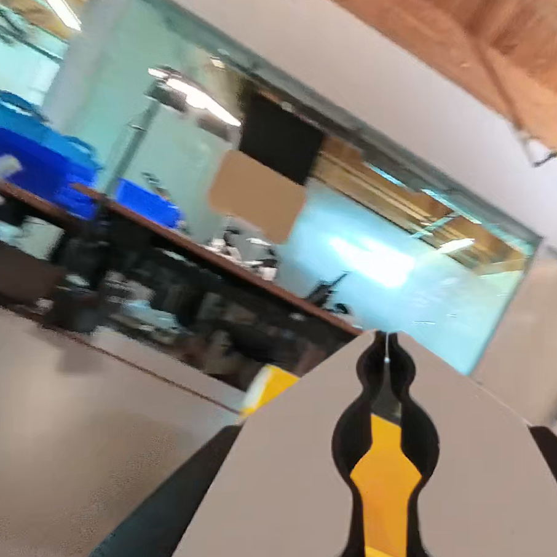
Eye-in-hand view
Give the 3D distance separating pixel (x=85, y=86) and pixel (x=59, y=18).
~0.70 meters
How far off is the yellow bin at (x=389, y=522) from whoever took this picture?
~0.50 meters
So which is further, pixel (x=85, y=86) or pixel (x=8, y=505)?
pixel (x=85, y=86)
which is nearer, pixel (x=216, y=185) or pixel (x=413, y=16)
pixel (x=216, y=185)
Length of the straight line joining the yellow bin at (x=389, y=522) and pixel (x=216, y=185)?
~1.69 meters
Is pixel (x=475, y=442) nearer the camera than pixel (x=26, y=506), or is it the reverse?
pixel (x=475, y=442)
